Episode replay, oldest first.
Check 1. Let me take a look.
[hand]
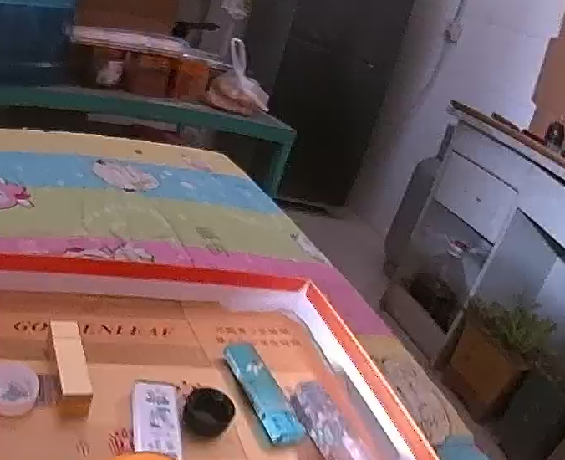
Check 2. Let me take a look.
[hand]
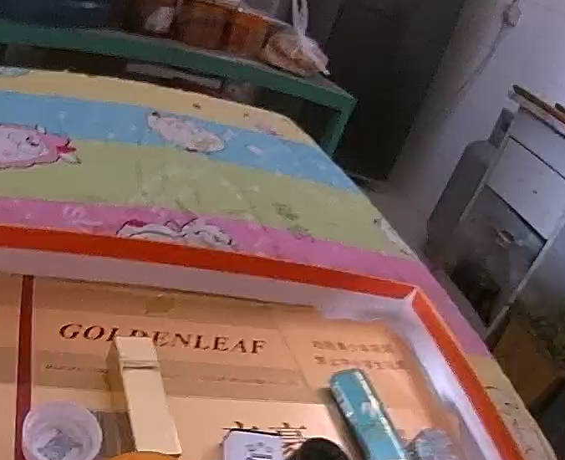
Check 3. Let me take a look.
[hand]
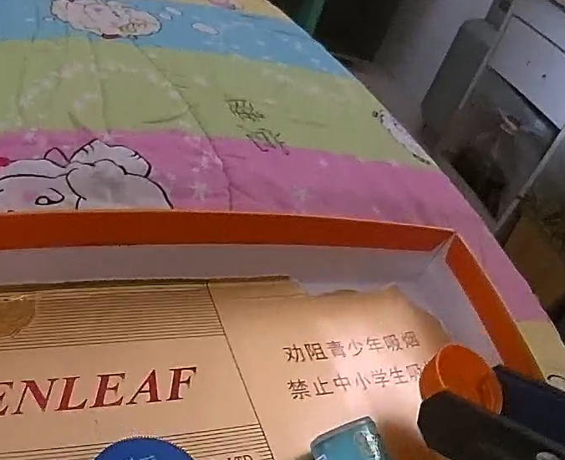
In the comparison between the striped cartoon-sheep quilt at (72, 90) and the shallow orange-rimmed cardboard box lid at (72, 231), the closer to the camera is the shallow orange-rimmed cardboard box lid.
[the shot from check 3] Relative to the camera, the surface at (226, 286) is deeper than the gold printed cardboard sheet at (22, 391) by 0.06 m.
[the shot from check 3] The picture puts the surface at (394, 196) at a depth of 0.31 m.
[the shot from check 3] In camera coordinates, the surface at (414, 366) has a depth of 0.20 m.
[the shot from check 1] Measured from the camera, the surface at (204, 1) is 2.29 m away.
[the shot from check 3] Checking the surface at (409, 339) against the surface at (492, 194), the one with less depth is the surface at (409, 339).
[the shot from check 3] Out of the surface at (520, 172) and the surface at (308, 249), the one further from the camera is the surface at (520, 172).
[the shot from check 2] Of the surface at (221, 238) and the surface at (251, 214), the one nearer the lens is the surface at (221, 238).
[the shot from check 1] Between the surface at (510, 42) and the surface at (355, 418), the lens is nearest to the surface at (355, 418).
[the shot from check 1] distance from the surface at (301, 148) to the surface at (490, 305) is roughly 1.18 m
